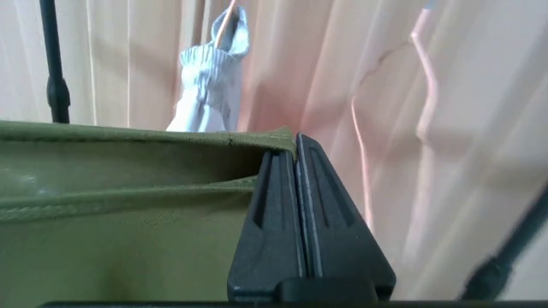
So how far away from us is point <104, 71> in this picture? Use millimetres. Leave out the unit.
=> 765
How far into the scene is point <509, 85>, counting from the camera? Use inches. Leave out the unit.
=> 20.0
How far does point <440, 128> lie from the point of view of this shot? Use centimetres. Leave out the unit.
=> 57.3
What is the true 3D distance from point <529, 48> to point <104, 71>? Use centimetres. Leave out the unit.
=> 96.9
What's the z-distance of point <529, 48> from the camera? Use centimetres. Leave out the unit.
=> 48.0
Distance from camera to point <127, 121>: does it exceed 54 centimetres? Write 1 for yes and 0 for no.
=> 1
